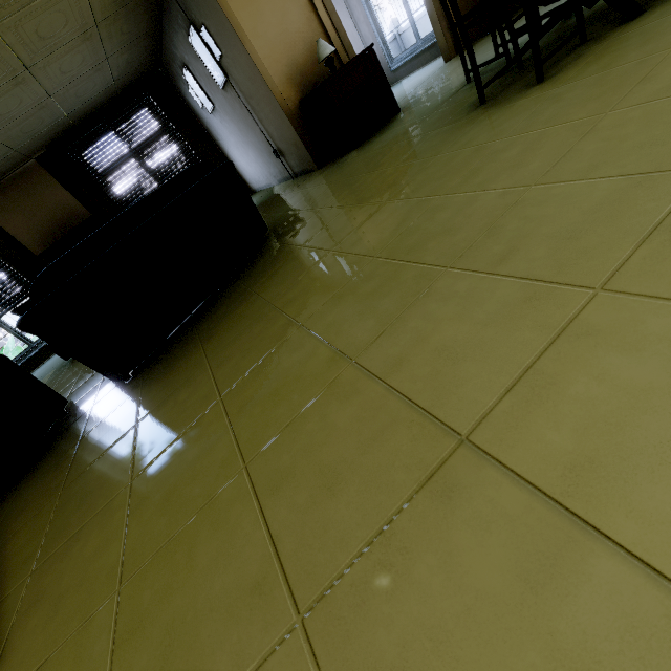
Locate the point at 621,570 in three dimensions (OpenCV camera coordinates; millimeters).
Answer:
(404, 333, 475)

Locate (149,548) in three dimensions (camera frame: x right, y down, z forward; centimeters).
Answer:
(-59, 68, 107)

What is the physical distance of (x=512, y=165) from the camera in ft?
5.08

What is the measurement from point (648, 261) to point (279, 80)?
4874 millimetres

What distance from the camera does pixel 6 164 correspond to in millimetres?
5777

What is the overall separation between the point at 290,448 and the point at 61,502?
4.87 ft

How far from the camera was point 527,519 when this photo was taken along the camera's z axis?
0.58 meters

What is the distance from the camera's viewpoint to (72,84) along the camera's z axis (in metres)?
5.01

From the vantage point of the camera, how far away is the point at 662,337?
664mm

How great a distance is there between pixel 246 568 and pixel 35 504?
1.82 metres

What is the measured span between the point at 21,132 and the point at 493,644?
7.83 m

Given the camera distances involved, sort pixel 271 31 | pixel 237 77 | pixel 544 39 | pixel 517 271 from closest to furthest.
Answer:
1. pixel 517 271
2. pixel 544 39
3. pixel 271 31
4. pixel 237 77

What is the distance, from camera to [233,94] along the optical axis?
5.18m

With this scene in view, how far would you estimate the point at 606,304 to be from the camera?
78 cm

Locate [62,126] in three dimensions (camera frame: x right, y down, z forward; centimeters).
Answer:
(-487, -373, 598)

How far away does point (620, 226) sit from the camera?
924 millimetres

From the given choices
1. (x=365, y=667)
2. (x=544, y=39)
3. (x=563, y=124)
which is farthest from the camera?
(x=544, y=39)

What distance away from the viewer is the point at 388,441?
0.85m

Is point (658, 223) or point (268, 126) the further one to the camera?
point (268, 126)

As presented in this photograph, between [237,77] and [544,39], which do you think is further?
[237,77]

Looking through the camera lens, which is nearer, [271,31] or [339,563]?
[339,563]

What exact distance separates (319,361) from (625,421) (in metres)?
0.90

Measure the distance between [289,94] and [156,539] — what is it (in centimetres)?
503
